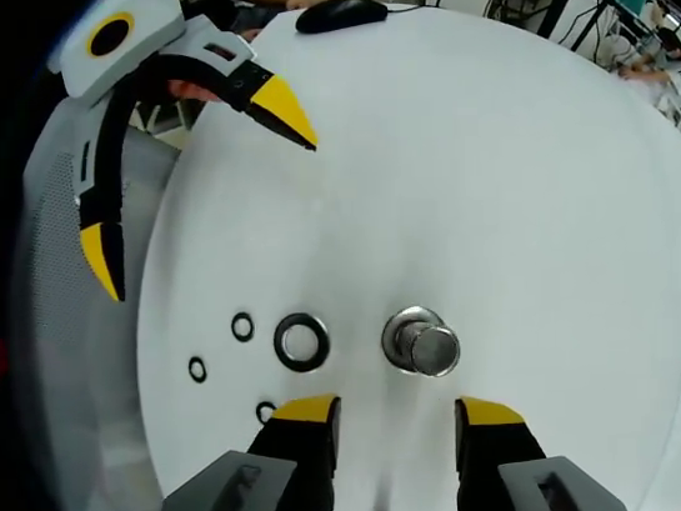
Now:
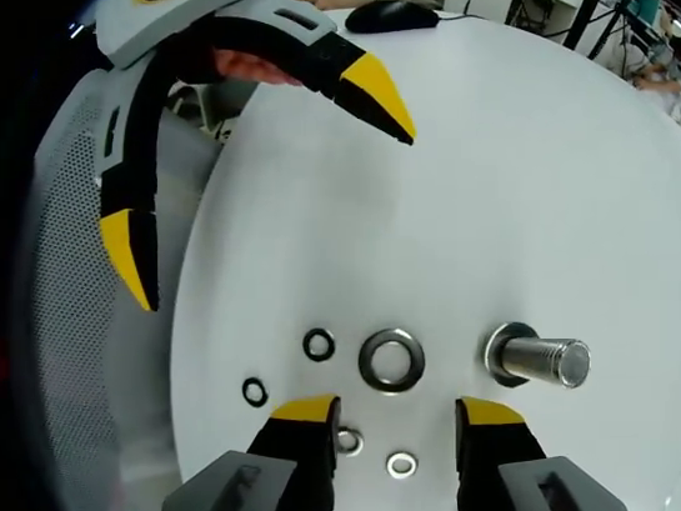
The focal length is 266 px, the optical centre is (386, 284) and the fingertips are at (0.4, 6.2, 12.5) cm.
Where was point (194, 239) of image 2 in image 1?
[156, 235]
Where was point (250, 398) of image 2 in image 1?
[194, 375]
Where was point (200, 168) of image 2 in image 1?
[161, 172]
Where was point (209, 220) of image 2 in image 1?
[168, 217]
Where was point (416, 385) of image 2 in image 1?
[324, 365]
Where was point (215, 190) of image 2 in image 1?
[174, 190]
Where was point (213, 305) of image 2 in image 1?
[171, 296]
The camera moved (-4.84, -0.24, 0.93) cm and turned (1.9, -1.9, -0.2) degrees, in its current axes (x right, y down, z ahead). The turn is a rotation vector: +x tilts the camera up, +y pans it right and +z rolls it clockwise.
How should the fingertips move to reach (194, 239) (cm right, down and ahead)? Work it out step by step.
In image 1: (156, 235)
Lens distortion: too large to triangulate
Depth ≈ 16.1 cm
Right of the camera ≈ -14.5 cm
Down from the camera ≈ -3.4 cm
Offset = (right, down, depth) - fingertips = (-14.5, -3.4, 16.1) - (0.4, 6.2, 12.5) = (-14.9, -9.6, 3.6) cm
If I closed now, would that point be between the fingertips? no
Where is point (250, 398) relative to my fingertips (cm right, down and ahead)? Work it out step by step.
In image 1: (194, 375)
Lens distortion: too large to triangulate
Depth ≈ 14.1 cm
Right of the camera ≈ -8.6 cm
Down from the camera ≈ 7.2 cm
Offset = (right, down, depth) - fingertips = (-8.6, 7.2, 14.1) - (0.4, 6.2, 12.5) = (-9.0, 1.0, 1.6) cm
If I closed now, would that point be between the fingertips? no
